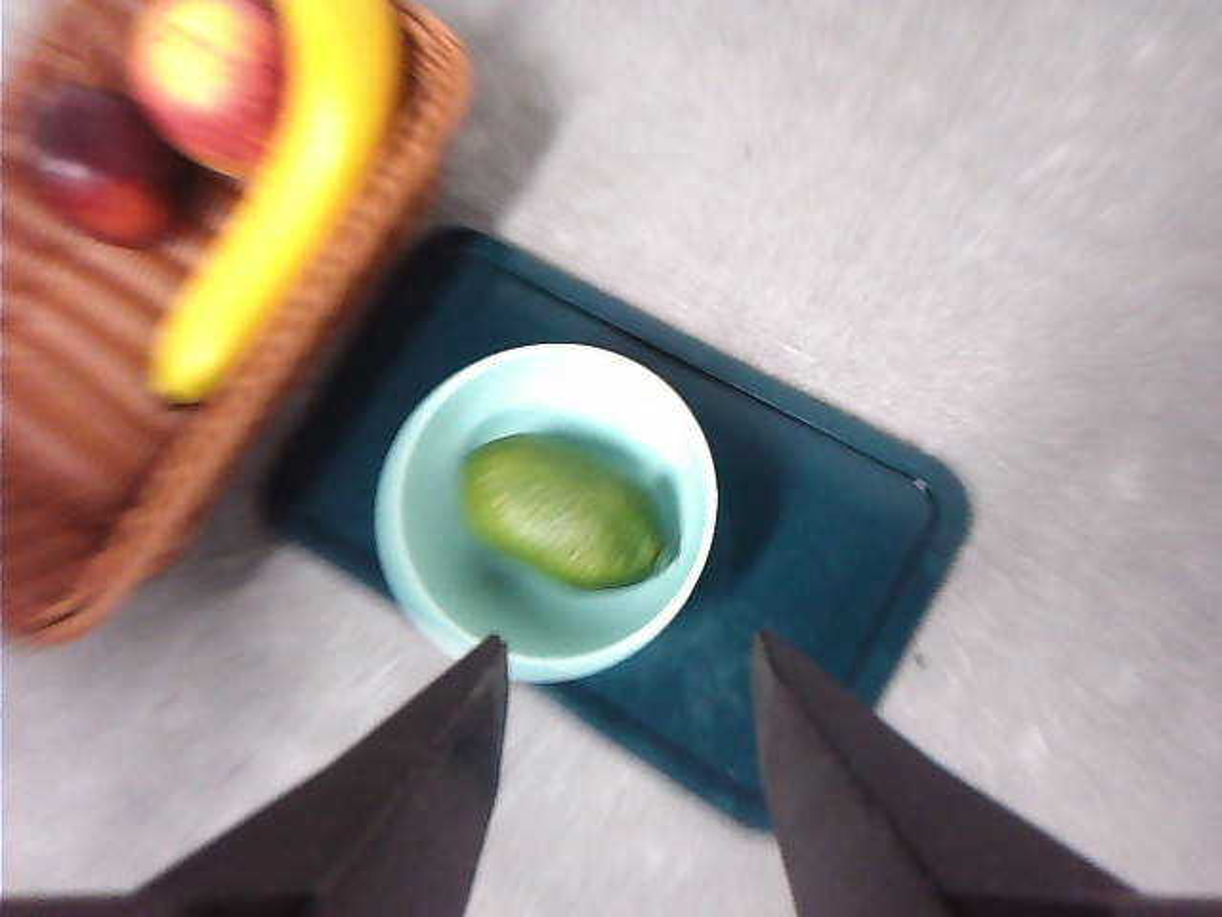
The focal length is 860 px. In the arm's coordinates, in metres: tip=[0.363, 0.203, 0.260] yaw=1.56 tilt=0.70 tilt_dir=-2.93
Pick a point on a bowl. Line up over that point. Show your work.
Bowl: at (424, 461)
Spot straight below the gripper: (727, 709)
Gap right in the image ≈ -0.109 m
Gap up in the image ≈ 0.088 m
Image right, in the arm's axes = (cos(yaw), sin(yaw)) = (cos(1.56), sin(1.56)) = (0.011, 1.000)
Image up, in the arm's axes = (-sin(yaw), cos(yaw)) = (-1.000, 0.011)
Move = gap right × image right + gap up × image up = -0.109 × (0.011, 1.000) + 0.088 × (-1.000, 0.011) = (-0.089, -0.108) m
Target = tip + move = (0.363, 0.203) + (-0.089, -0.108) = (0.274, 0.095) m
Length of the move = √((-0.089)² + (-0.108)²) = 0.140 m
Already lined up (within 0.02 m)? 0.140 ≥ 0.02, so no
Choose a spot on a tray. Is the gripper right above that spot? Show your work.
Tray: at (841, 537)
Spot straight below the gripper: (727, 709)
Gap right in the image ≈ 0.047 m
Gap up in the image ≈ 0.068 m
Image right, in the arm's axes = (cos(yaw), sin(yaw)) = (cos(1.56), sin(1.56)) = (0.011, 1.000)
Image up, in the arm's axes = (-sin(yaw), cos(yaw)) = (-1.000, 0.011)
Move = gap right × image right + gap up × image up = 0.047 × (0.011, 1.000) + 0.068 × (-1.000, 0.011) = (-0.067, 0.048) m
Target = tip + move = (0.363, 0.203) + (-0.067, 0.048) = (0.296, 0.251) m
Length of the move = √((-0.067)² + 0.048²) = 0.082 m
Lined up (within 0.02 m)? 0.082 ≥ 0.02, so no
